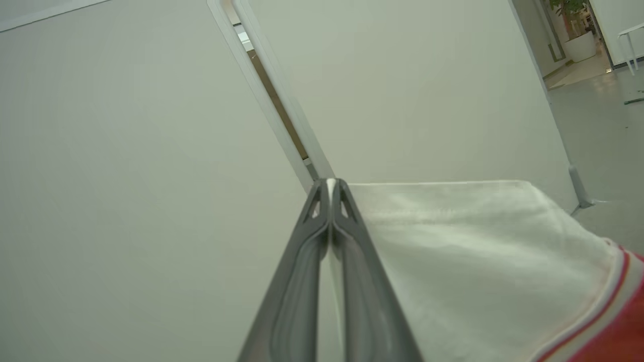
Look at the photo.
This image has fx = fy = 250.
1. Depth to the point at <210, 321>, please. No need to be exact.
About 52 cm.
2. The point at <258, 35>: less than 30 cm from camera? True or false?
False.
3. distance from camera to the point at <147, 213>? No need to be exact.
About 50 cm.
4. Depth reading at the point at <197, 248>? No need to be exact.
About 52 cm.
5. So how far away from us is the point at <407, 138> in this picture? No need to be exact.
About 70 cm.
